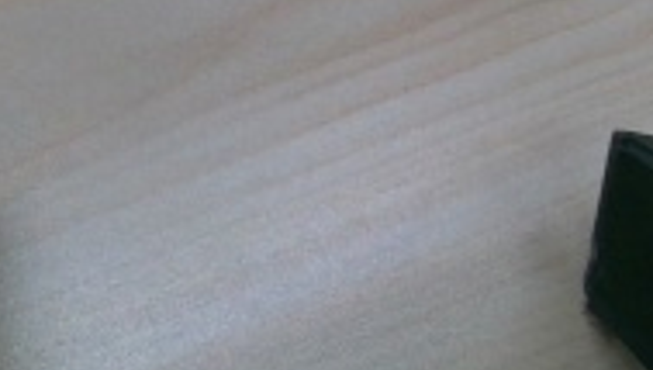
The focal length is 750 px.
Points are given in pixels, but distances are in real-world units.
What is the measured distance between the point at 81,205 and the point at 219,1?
0.05 metres

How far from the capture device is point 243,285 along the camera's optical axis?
0.13 meters

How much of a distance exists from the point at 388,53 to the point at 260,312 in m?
0.06

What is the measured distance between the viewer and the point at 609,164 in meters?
0.10

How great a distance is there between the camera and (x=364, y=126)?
5.91 inches

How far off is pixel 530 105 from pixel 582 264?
3.3cm

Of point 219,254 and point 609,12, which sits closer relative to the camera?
point 219,254

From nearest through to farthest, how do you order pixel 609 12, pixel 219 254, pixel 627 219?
pixel 627 219, pixel 219 254, pixel 609 12

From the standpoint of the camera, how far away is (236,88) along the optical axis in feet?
0.49

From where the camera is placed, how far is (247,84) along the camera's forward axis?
0.15 meters

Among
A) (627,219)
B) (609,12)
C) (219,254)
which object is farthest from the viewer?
(609,12)

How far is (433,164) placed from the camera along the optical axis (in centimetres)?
14.9

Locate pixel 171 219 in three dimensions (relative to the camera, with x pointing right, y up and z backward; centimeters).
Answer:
(-2.9, -0.6, -13.6)

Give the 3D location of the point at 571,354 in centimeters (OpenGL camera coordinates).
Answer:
(4.0, -2.8, -13.8)

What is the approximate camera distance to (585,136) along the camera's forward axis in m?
0.16

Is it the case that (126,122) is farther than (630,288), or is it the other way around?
(126,122)

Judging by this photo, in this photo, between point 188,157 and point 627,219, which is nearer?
point 627,219

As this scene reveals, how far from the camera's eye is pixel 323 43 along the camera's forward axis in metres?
0.16

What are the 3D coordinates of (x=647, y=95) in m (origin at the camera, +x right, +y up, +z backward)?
(0.063, 0.019, -0.163)

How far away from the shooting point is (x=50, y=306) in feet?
0.42

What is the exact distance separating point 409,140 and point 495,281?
30 mm

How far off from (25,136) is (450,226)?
3.24 inches

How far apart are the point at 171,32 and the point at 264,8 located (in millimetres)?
21
